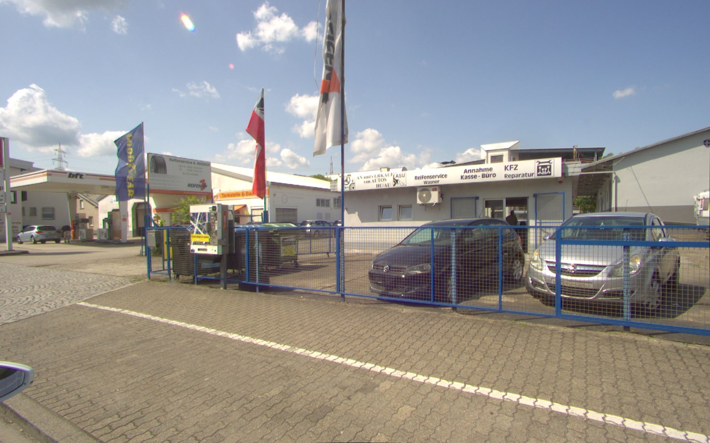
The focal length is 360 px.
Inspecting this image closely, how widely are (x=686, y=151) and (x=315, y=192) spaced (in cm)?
2888

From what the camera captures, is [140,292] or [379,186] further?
[379,186]

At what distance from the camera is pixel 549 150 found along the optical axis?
69.6 m

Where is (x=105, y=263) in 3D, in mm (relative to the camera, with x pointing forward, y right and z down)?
(13742, -9464, 1268)

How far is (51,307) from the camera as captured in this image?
656 centimetres

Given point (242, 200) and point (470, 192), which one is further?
point (242, 200)

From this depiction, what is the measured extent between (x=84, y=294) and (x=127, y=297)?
1.15 meters

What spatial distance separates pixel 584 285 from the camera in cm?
514

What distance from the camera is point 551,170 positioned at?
12.2m

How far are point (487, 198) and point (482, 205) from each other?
1.10ft

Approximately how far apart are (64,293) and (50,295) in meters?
0.26

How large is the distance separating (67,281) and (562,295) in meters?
11.0

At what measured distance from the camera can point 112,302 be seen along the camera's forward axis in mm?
6866

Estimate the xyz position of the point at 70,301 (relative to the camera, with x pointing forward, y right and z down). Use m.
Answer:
(7.07, -5.55, 1.36)

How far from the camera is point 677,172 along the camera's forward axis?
25.8 metres

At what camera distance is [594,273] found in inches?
197

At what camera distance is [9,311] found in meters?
6.42

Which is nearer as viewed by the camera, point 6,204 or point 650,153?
point 6,204

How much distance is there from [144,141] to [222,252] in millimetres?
12877

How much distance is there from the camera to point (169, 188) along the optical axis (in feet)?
32.6

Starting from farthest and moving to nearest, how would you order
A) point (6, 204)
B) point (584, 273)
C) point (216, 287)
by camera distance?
point (6, 204)
point (216, 287)
point (584, 273)

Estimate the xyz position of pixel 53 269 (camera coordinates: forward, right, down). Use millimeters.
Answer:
(11886, -9903, 1294)

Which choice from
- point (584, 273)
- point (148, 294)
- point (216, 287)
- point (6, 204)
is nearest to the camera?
point (584, 273)
